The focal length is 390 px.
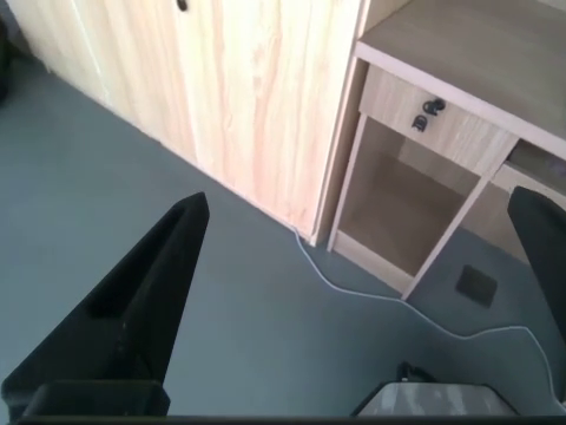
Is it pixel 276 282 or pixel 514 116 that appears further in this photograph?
pixel 276 282

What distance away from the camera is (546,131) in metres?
0.58

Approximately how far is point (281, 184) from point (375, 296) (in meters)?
0.43

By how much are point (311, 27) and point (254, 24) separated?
0.457ft

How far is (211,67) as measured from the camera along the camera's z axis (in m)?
0.97

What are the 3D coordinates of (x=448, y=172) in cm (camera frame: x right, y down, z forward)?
(52.6, -12.4, 121.2)

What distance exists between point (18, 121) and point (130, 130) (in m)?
0.36

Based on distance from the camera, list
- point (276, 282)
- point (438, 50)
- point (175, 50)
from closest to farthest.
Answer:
1. point (438, 50)
2. point (175, 50)
3. point (276, 282)

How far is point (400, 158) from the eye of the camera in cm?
129.3

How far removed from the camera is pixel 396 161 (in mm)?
1293

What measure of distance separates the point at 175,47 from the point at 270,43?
0.31m

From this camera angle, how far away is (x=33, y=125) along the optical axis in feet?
4.73

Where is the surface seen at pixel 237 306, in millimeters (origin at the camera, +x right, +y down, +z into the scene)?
(-125, 263, 1103)

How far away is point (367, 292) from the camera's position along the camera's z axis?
1147mm

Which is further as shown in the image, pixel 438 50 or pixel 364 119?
pixel 364 119

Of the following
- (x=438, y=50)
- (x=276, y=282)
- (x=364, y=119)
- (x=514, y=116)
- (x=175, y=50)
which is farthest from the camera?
(x=276, y=282)

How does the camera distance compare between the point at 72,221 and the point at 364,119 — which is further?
the point at 72,221

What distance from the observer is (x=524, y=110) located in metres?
0.61

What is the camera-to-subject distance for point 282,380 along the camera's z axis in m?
0.99

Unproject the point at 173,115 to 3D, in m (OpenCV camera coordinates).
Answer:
(-0.317, -0.282, 1.192)

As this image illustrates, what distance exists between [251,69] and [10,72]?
3.918ft

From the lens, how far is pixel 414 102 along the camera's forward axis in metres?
0.70

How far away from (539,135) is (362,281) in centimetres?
68.5
